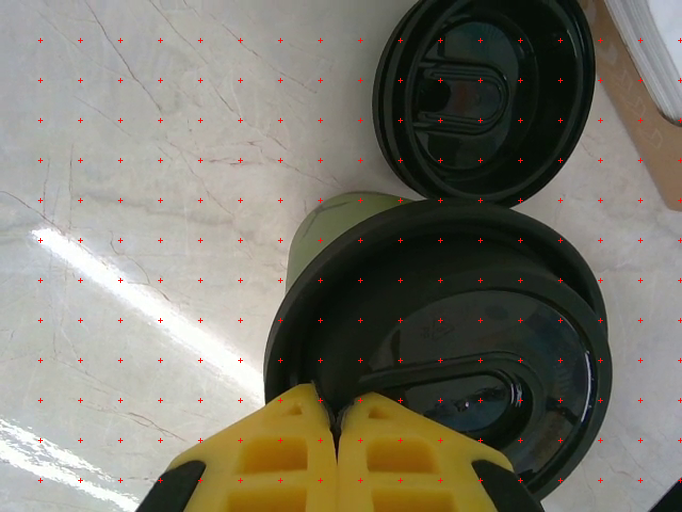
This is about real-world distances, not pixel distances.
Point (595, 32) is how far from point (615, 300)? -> 0.150 meters.
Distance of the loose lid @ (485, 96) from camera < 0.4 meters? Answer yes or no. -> Yes.
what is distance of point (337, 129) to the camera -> 0.186 meters.
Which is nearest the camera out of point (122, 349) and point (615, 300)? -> Point (122, 349).
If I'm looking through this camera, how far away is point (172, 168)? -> 0.178 meters.
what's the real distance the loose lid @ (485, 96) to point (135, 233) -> 0.162 meters.
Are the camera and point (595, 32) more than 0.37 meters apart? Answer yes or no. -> No.
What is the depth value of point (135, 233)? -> 0.183 meters.
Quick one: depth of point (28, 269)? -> 0.179 meters.
